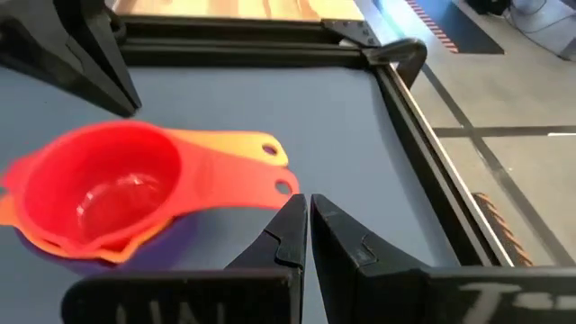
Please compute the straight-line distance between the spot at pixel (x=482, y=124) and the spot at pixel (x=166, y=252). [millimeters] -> The distance is about 1867 millimeters.
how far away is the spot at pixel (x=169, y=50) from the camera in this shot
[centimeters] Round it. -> Somewhere near 29 centimeters.
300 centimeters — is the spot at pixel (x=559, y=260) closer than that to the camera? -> yes
